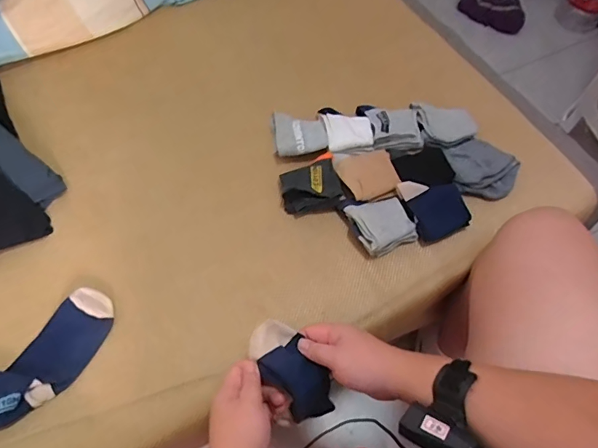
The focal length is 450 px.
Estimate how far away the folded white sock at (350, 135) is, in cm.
74.5
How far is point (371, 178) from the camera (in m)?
0.70
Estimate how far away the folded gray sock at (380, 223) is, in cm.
67.6
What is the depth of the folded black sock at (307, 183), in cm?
69.7
